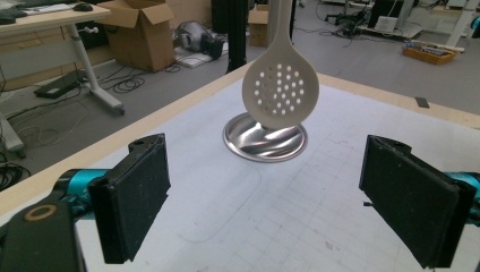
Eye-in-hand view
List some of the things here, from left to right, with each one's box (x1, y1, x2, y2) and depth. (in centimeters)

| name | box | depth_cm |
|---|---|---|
| white desk | [0, 6, 125, 155] | 152.0 |
| white desk | [0, 68, 480, 272] | 31.2 |
| cardboard box | [0, 28, 113, 91] | 227.2 |
| cardboard box | [97, 0, 175, 71] | 197.2 |
| beige slotted spoon | [242, 0, 319, 129] | 33.0 |
| cardboard box | [248, 5, 268, 48] | 247.2 |

